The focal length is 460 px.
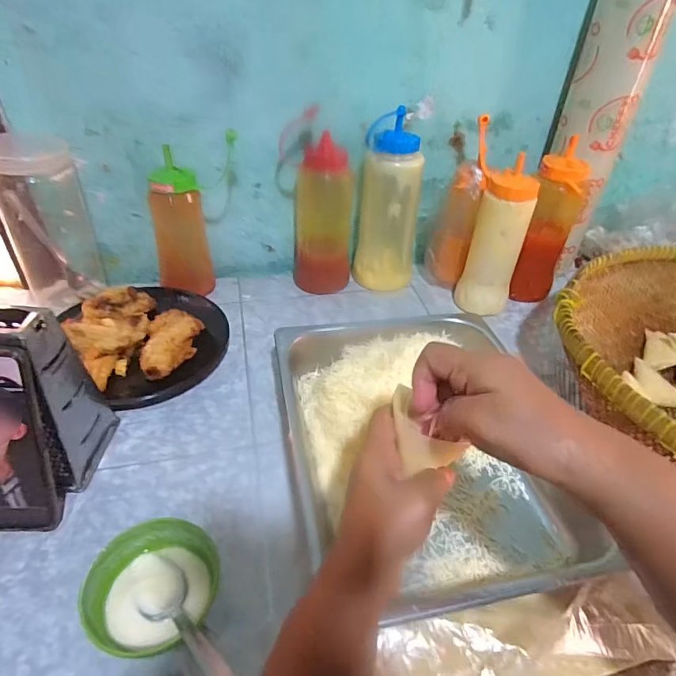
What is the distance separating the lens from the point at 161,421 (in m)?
0.497

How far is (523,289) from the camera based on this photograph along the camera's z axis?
70.2 cm

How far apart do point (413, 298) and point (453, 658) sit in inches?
19.12

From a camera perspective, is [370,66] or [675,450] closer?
[675,450]

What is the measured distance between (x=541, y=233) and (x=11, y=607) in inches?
28.03

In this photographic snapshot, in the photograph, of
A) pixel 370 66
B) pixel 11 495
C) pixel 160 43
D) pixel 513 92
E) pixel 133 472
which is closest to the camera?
pixel 11 495

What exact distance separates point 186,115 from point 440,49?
0.341 metres

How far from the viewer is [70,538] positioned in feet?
1.301

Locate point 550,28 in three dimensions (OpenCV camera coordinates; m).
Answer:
(0.284, -0.413, 0.610)

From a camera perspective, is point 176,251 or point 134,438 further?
point 176,251

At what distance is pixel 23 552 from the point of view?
0.385 meters

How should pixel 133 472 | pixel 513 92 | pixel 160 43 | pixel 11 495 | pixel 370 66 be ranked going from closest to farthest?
pixel 11 495, pixel 133 472, pixel 160 43, pixel 370 66, pixel 513 92

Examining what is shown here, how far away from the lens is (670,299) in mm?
646

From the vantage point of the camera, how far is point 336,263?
2.288 ft

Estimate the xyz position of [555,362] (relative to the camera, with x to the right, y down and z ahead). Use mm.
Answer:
(288, 32, 606)

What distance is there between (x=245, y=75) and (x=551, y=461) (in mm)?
544

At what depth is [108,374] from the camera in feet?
1.698

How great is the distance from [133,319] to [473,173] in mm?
494

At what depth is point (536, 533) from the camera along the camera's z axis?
0.424 meters

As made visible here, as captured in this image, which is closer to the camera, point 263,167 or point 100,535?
point 100,535

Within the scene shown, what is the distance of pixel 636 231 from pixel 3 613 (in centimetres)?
96.2

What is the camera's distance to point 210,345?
58.7cm

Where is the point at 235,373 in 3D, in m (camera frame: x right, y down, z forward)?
(-0.125, 0.043, 0.559)
